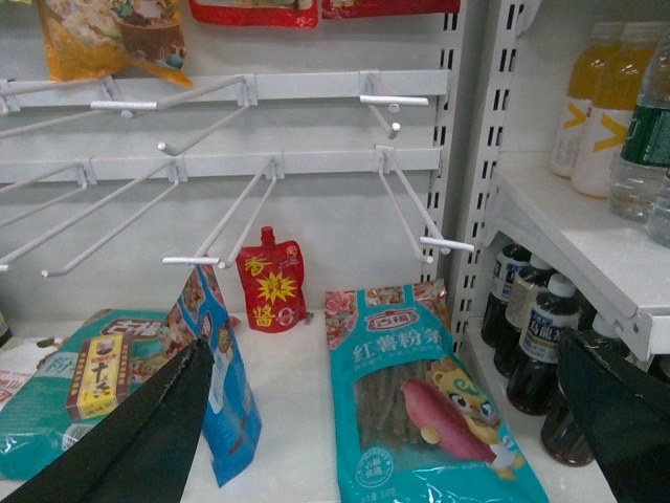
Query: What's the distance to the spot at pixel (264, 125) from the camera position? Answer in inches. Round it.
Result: roughly 22 inches
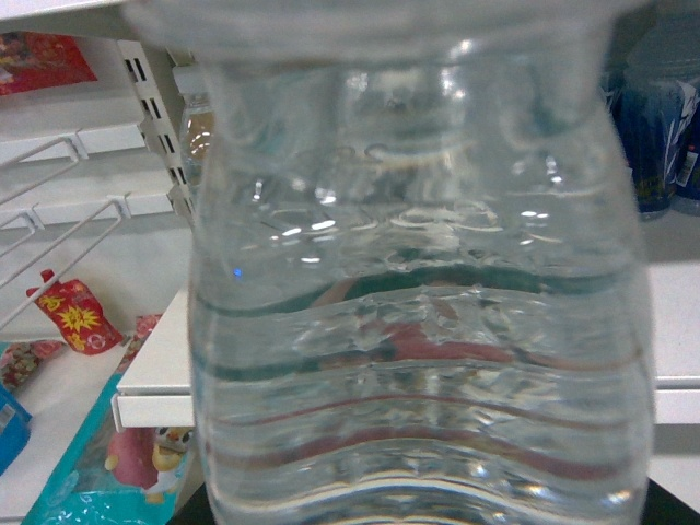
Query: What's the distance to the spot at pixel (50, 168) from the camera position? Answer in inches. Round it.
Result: roughly 25 inches
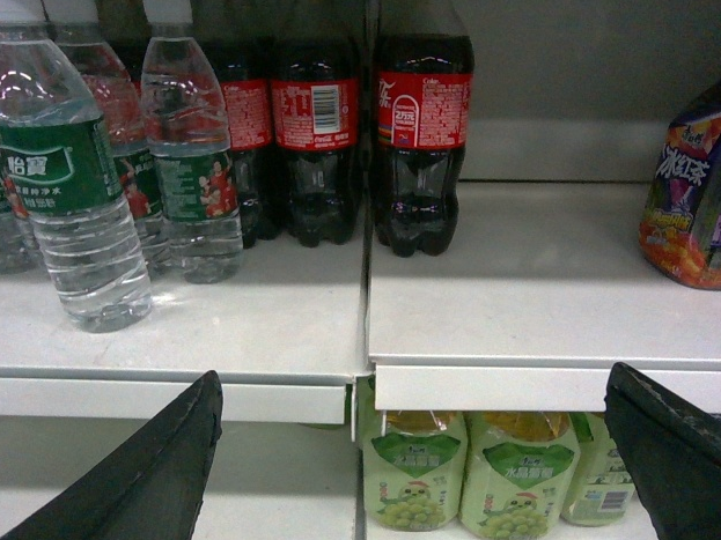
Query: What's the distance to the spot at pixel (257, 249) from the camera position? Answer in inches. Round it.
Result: roughly 18 inches
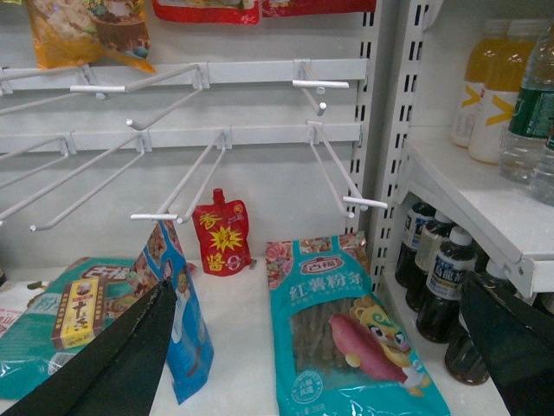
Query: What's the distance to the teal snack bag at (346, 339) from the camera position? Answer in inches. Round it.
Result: roughly 19 inches
